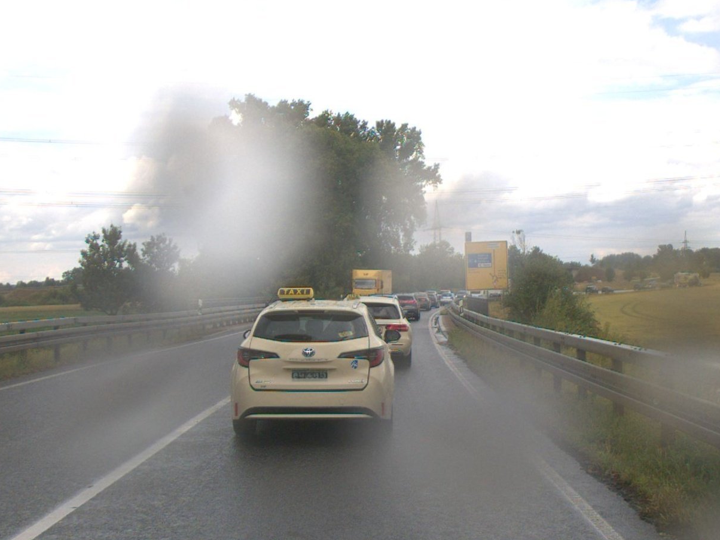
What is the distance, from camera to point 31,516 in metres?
6.74

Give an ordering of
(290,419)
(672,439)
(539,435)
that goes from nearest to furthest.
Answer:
(672,439) < (290,419) < (539,435)

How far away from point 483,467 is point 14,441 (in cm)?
503

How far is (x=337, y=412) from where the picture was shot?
31.9ft

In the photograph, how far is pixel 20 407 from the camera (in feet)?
43.3

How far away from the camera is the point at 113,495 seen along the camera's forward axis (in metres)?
7.54

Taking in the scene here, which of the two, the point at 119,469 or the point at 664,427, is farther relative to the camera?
the point at 664,427

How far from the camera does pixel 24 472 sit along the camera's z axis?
27.6ft

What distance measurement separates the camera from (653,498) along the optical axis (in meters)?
7.05

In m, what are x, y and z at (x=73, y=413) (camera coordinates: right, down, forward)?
(-3.69, 1.76, 12.52)

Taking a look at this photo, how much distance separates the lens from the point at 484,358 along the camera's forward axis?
22.1 m

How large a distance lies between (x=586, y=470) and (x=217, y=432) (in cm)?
429

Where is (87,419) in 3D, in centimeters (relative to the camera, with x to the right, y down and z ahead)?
(-335, 175, 1195)

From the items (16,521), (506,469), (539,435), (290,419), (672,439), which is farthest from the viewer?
(539,435)

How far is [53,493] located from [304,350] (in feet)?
9.66

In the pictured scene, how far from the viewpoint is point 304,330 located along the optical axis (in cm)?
1139

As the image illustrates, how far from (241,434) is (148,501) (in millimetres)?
2565

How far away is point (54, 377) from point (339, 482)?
1118cm

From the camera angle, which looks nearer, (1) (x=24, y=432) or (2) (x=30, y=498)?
(2) (x=30, y=498)

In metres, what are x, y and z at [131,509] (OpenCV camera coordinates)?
(-1.67, 1.66, 7.06)

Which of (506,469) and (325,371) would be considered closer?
(506,469)

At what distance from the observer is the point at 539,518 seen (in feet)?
22.0

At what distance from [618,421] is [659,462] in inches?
90.3
